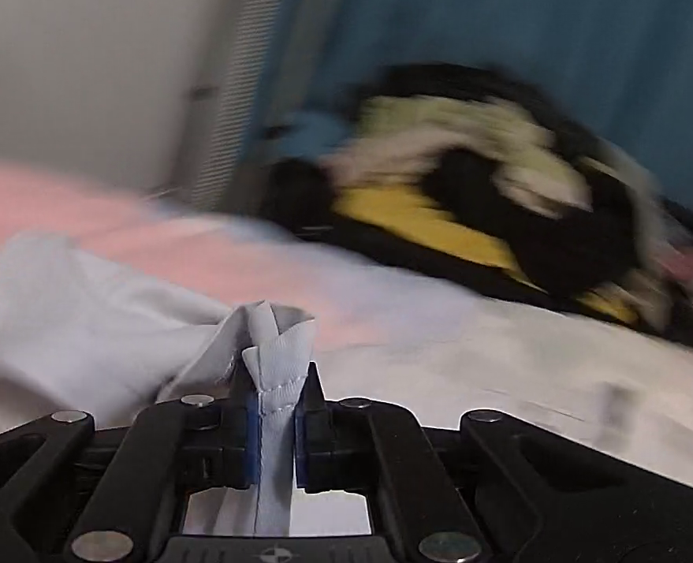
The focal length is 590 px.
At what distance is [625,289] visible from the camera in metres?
1.178

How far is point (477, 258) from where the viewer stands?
42.00 inches

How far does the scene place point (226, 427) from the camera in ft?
0.328

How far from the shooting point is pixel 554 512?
6.9cm

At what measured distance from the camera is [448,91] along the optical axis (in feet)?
4.399

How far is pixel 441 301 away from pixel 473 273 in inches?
22.92

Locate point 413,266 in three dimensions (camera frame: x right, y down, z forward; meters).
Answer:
(0.118, -0.025, 1.034)

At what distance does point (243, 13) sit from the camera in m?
1.016

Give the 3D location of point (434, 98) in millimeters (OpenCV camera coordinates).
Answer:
(207, -413, 1300)

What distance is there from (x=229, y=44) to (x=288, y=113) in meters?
0.183

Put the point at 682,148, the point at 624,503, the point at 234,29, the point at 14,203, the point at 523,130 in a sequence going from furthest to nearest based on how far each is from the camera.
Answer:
the point at 682,148, the point at 523,130, the point at 234,29, the point at 14,203, the point at 624,503

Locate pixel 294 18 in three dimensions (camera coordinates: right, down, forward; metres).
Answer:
(-0.089, -0.488, 1.020)

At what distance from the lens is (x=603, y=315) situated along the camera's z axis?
1.137 m

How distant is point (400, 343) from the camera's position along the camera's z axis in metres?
0.417

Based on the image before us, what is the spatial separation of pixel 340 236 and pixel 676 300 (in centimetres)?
85.6

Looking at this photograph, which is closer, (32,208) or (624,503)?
(624,503)

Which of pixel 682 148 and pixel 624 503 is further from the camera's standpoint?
pixel 682 148

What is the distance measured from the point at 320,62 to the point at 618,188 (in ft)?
2.451

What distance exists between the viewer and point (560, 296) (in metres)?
1.106

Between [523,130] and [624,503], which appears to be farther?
[523,130]

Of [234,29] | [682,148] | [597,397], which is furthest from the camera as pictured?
[682,148]

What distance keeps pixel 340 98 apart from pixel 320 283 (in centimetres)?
105.9

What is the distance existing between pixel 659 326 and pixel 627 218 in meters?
0.250
